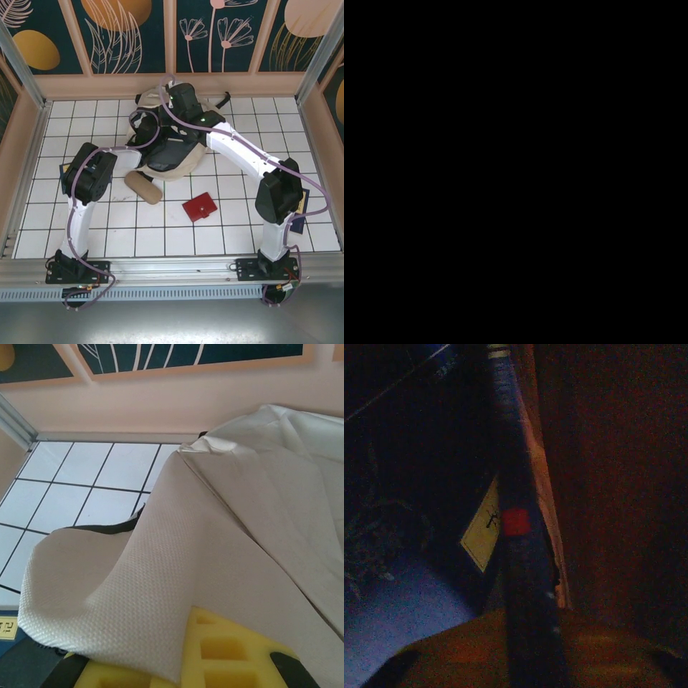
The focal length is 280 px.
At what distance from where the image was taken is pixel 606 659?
0.06 meters

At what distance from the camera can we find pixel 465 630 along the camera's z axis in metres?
0.08

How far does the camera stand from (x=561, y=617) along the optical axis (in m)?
0.08

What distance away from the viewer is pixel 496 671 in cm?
5.8

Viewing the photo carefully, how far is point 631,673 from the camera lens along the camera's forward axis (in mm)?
57

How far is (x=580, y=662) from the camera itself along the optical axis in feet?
0.20

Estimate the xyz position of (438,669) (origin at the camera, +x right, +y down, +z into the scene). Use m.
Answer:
(-0.017, 0.033, 0.061)

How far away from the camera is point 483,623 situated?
0.08 meters

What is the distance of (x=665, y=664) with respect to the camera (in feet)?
0.19

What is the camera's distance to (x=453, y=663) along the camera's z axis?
0.06 meters
